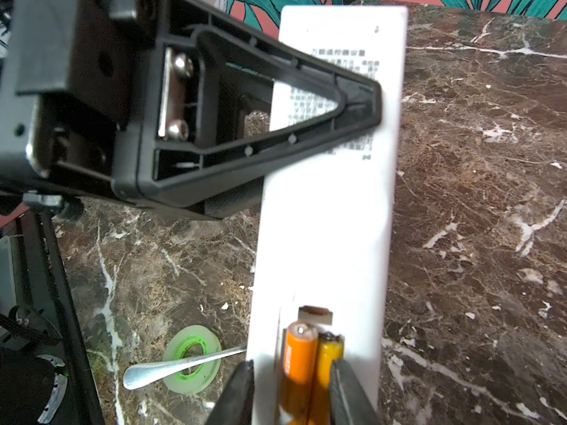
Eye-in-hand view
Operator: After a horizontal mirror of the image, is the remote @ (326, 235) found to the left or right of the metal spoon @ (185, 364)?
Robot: left
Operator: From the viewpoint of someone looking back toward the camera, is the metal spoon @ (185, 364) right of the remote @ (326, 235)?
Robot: yes
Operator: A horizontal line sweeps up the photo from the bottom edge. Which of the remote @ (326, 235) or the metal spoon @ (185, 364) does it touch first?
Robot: the metal spoon
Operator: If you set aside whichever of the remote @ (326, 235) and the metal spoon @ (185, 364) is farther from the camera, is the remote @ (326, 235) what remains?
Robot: yes
